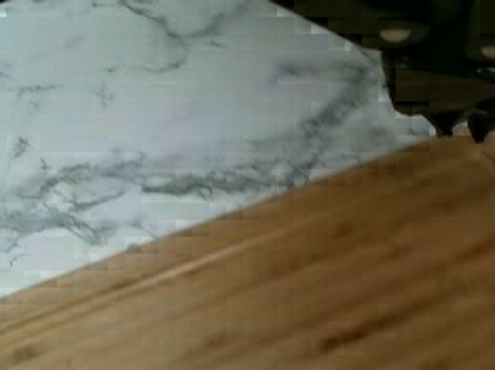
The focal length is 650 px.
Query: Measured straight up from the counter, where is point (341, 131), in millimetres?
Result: 0
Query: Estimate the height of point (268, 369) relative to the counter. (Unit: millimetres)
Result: 19
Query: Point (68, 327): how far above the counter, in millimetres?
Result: 18
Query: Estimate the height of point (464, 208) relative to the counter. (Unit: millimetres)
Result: 18
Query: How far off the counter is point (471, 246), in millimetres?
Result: 18
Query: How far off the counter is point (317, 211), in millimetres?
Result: 18
